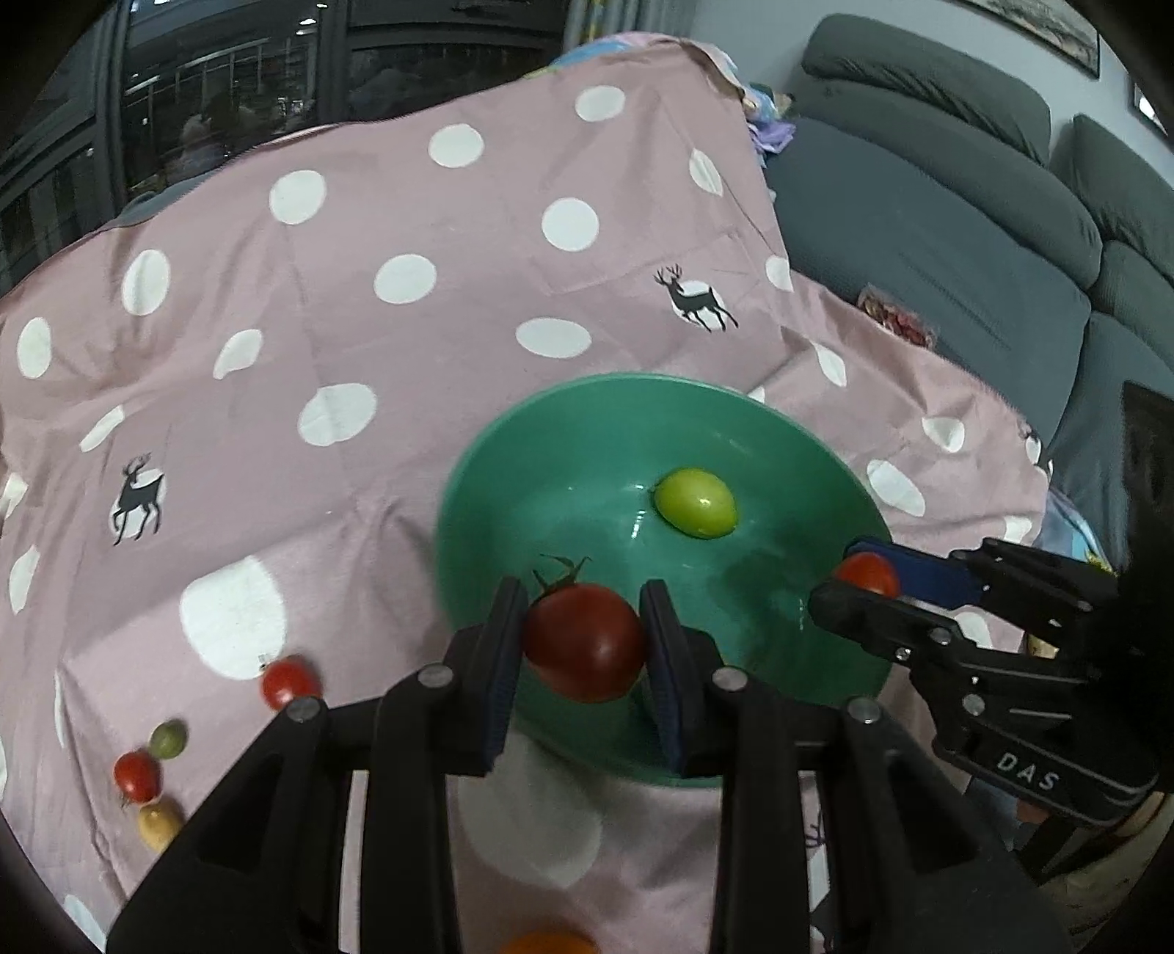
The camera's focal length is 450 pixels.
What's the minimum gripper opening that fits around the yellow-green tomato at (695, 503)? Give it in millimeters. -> 52 millimeters.
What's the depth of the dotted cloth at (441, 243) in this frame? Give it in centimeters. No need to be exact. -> 44 centimeters.
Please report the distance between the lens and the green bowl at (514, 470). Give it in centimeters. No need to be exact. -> 22 centimeters.
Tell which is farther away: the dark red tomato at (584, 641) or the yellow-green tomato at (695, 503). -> The yellow-green tomato.
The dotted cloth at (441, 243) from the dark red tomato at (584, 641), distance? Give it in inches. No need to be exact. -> 19 inches.
